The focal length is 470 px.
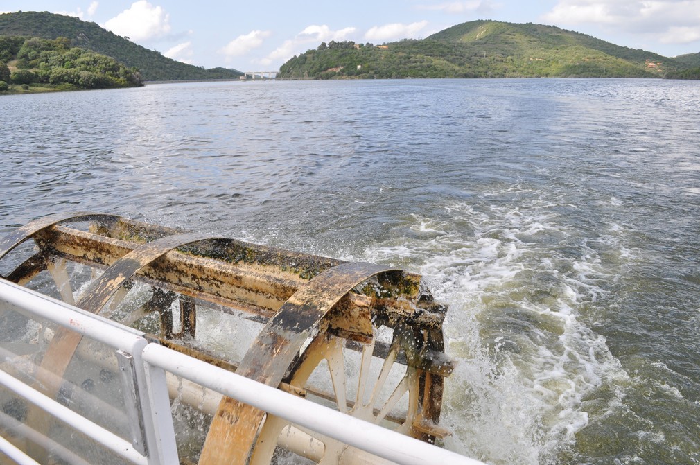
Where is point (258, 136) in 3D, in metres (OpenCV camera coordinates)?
(-4.10, -4.27, 20.84)

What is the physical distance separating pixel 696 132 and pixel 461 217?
55.4 feet

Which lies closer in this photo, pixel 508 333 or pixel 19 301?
pixel 19 301

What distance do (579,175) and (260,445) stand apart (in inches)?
506

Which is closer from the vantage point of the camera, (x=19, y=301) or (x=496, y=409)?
(x=19, y=301)

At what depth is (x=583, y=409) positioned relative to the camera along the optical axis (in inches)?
177

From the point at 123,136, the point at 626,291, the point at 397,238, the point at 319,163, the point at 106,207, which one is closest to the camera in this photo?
the point at 626,291

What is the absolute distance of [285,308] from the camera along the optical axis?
3.25 m

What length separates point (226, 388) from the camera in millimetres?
1266

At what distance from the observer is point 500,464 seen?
3.97 metres

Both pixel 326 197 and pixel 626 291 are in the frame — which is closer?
pixel 626 291

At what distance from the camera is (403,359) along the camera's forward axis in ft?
14.5

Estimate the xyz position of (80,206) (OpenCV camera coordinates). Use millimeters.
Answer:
(-6304, -615, 10891)

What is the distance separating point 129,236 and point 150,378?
4627 millimetres

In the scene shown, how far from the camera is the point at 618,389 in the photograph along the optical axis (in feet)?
15.6

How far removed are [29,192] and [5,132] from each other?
15412 millimetres

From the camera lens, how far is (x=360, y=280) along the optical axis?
3457 millimetres

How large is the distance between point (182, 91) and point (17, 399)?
81.8 metres

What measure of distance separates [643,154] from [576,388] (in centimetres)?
1373

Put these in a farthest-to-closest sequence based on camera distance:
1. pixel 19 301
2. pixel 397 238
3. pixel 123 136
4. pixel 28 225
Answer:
pixel 123 136
pixel 397 238
pixel 28 225
pixel 19 301

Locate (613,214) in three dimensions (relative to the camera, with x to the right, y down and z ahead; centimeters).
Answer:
(552, -38, 978)

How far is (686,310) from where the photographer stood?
6074 millimetres

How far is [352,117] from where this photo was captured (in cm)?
2831
